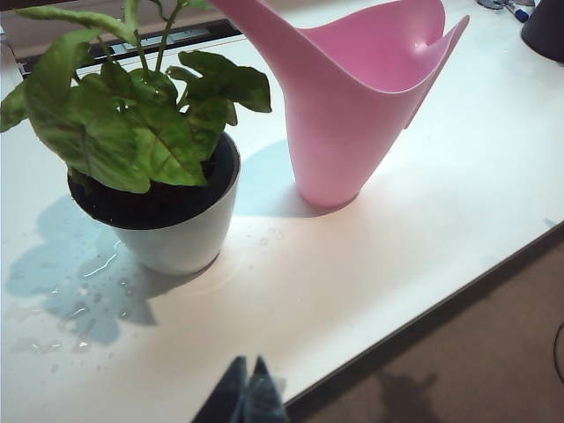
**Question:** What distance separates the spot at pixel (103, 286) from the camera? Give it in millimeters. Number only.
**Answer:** 403

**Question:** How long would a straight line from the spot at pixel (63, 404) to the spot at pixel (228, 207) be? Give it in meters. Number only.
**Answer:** 0.215

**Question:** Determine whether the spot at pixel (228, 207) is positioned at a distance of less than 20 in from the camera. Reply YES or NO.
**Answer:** YES.

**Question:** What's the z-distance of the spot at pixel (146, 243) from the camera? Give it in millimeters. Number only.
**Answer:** 329

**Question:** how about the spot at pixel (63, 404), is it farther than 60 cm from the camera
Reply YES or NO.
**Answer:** NO.

